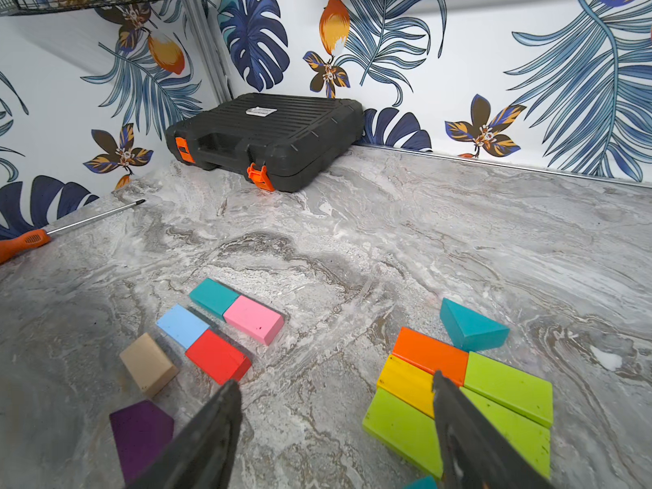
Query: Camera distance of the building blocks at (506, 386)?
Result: Around 8 inches.
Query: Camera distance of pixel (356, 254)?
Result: Around 14 inches.
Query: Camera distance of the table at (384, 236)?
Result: Around 15 inches.
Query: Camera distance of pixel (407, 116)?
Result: Around 23 inches.
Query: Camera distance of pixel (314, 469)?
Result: Around 8 inches.
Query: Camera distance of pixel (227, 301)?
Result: Around 13 inches.
